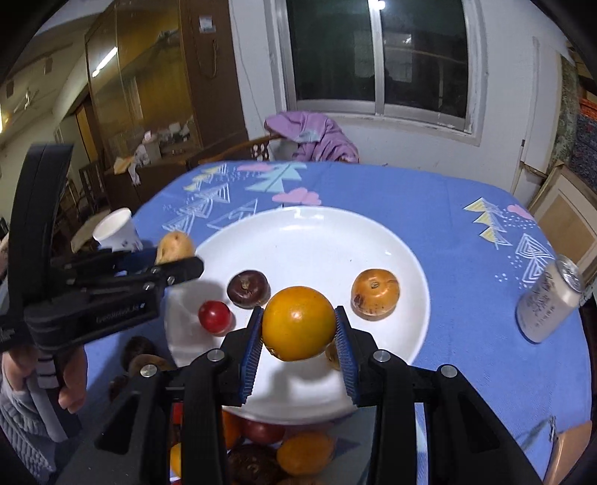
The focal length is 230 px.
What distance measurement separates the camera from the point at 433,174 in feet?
1.374

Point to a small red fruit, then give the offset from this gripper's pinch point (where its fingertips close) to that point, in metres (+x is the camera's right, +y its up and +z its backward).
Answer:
(213, 316), offset (-0.078, -0.019, -0.062)

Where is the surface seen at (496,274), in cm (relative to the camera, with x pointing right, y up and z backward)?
(26.6, -2.7, -22.5)

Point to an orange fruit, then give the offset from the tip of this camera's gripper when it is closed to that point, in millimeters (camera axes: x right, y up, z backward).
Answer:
(299, 323), offset (-2, 6, 30)

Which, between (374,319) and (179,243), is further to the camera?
(374,319)

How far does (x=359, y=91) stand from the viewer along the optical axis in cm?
105.1

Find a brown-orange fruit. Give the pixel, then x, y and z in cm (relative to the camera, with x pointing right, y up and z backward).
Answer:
(375, 294), at (6.4, -3.3, -18.6)

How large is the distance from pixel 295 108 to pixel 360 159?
1.757 ft

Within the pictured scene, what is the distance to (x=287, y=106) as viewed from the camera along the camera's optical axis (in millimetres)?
1223

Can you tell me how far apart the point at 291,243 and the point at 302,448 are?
23.2cm

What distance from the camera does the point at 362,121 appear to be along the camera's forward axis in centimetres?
106.2

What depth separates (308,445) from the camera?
0.364 ft

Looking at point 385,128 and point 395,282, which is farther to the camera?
point 385,128

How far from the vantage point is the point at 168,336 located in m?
0.171

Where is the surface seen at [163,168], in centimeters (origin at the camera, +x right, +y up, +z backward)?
(-70.1, 44.2, -96.8)

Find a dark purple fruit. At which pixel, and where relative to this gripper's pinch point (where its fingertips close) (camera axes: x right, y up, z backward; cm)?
[248, 288], offset (-5.1, 0.4, -8.9)

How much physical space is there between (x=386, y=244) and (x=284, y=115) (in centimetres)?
97.7

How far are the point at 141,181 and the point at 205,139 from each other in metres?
0.487

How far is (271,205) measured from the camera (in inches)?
15.00

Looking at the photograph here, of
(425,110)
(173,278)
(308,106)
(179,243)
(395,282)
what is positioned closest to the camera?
(173,278)

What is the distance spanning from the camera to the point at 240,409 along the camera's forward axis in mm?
127
